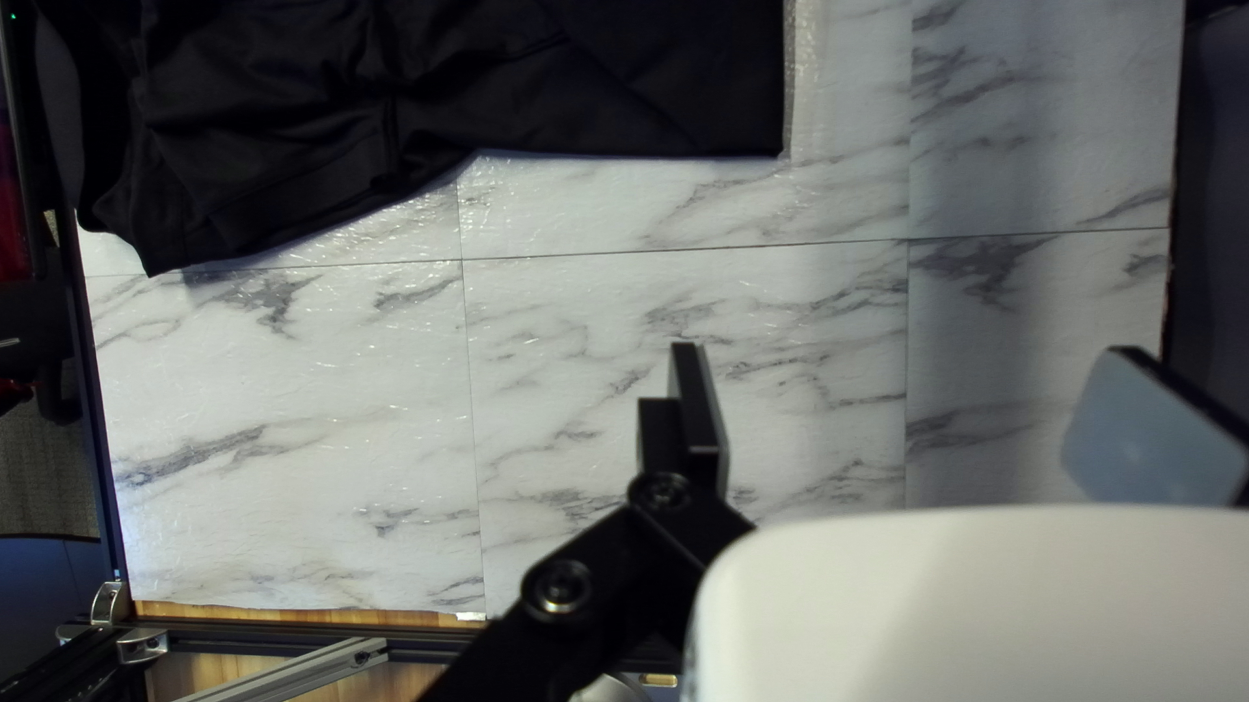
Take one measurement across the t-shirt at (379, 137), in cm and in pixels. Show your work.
Physical size ≈ 48.8 cm
Endpoints: (83, 137), (781, 137)
Size in the image = 781 − 83 = 698 px
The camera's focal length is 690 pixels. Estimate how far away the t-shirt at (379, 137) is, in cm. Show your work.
Distance = focal length × physical size ÷ size in the image = 690 × 48.8 ÷ 698 = 48.2 cm
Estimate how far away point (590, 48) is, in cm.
44.8
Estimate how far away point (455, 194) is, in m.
0.487
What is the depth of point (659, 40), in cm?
44.4
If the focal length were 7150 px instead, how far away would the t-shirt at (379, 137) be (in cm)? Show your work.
Distance = focal length × physical size ÷ size in the image = 7150 × 48.8 ÷ 698 = 499.9 cm
